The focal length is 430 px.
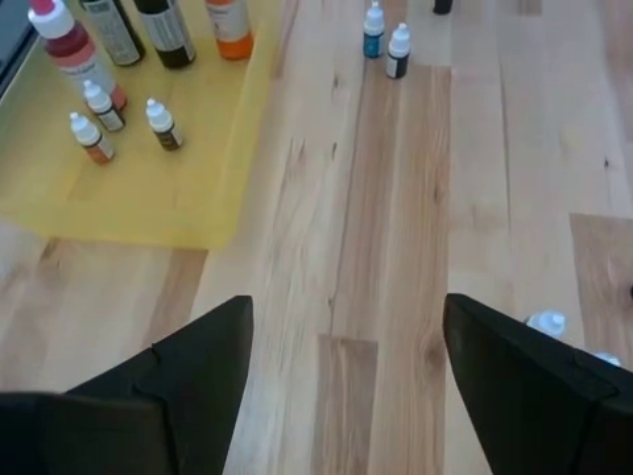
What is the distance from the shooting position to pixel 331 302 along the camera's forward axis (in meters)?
0.29

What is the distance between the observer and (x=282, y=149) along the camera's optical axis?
358 mm

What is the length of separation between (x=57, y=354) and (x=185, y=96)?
9.49 inches

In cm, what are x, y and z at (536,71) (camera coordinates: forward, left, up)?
(38.4, -19.7, 14.9)

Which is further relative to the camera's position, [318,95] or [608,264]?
[318,95]

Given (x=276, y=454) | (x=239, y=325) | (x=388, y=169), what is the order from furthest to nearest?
(x=388, y=169) → (x=276, y=454) → (x=239, y=325)

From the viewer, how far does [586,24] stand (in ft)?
1.34

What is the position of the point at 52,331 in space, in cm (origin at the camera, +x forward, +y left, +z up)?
(29.6, 18.6, -6.6)

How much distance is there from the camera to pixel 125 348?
28.7cm

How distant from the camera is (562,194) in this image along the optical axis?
0.32 meters

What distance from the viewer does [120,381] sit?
63 mm

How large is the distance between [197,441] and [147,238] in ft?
0.86

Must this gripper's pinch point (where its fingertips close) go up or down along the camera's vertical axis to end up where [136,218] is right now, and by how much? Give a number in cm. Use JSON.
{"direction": "up", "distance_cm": 3.3}

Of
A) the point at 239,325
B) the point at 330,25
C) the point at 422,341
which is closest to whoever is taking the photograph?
the point at 239,325

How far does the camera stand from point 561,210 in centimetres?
31.8

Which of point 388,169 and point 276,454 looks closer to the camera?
point 276,454

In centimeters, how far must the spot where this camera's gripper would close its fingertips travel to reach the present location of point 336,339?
18.0

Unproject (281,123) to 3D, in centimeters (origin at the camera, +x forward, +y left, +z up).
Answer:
(37.2, 3.0, 9.9)

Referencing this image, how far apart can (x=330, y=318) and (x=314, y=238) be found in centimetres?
6.3

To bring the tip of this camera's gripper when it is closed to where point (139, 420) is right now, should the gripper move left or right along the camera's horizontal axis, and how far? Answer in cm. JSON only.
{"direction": "left", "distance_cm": 3.1}

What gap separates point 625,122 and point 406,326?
0.26 metres

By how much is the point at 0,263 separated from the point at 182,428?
0.34 m

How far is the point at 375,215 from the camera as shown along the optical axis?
324mm

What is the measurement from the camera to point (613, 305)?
0.28 m

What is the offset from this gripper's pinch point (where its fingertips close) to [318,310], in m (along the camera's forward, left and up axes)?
(0.183, 0.008, -0.030)

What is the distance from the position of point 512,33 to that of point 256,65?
0.25m

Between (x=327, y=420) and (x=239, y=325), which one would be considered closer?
(x=239, y=325)
